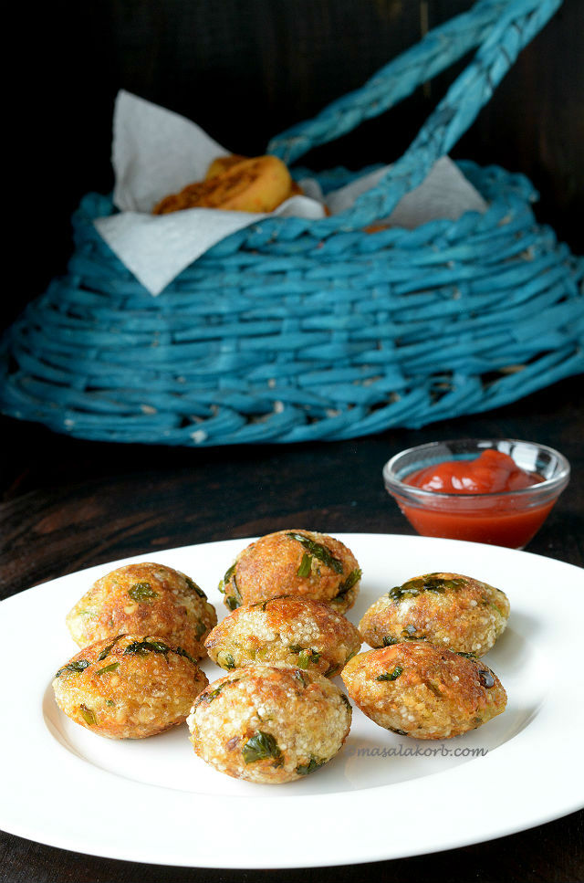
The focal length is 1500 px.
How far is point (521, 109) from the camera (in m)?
0.973
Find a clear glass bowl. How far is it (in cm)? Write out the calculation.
Pixel: (478, 508)
Edge pixels: (387, 489), (558, 493)
Size in the image = sqrt((558 - 387)^2 + (493 - 489)^2) = 171 px
True size ≈ 7.0 cm
Depth = focal length * true size / size in the image = 1500 * 7.0 / 171 = 61.4 cm
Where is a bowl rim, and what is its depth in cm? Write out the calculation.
Pixel: (503, 494)
Edge pixels: (384, 474), (568, 472)
Size in the image = sqrt((568 - 384)^2 + (474 - 472)^2) = 184 px
True size ≈ 7.5 cm
Depth = focal length * true size / size in the image = 1500 * 7.5 / 184 = 61.1 cm
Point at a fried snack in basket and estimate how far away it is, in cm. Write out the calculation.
Pixel: (234, 188)
Edge pixels: (154, 206), (289, 177)
Size in the image = sqrt((289 - 154)^2 + (206 - 177)^2) = 138 px
True size ≈ 7.4 cm
Depth = focal length * true size / size in the image = 1500 * 7.4 / 138 = 80.4 cm
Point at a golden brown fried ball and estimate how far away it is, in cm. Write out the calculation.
Pixel: (423, 690)
Edge pixels: (341, 676), (505, 703)
Size in the image = sqrt((505 - 341)^2 + (703 - 676)^2) = 166 px
True size ≈ 5.1 cm
Depth = focal length * true size / size in the image = 1500 * 5.1 / 166 = 46.1 cm
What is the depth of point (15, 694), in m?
0.487
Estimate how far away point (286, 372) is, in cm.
75.2
